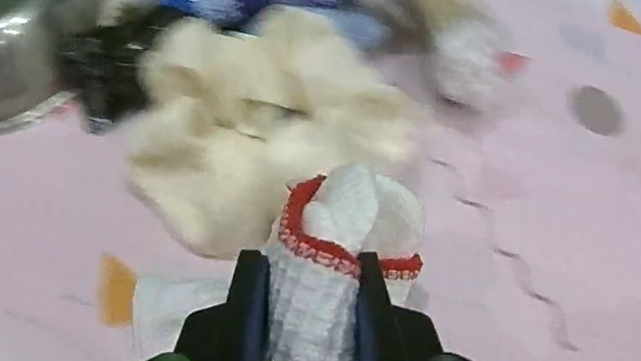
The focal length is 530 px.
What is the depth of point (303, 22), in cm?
17.8
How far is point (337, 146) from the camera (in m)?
0.17
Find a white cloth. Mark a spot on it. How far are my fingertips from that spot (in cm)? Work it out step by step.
Where the fingertips would meet: pixel (310, 269), depth ~ 12.9 cm
White cloth: pixel (246, 115), depth ~ 17.7 cm
Ahead = object depth - fingertip depth = 17.7 - 12.9 = 4.8 cm
Right of the fingertips ~ -2.2 cm
Down from the fingertips ~ -3.9 cm
Distance = sqrt(ahead**2 + right**2 + down**2) = sqrt(4.8**2 + (-2.2)**2 + (-3.9)**2) = 6.6 cm
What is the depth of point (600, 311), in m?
0.16
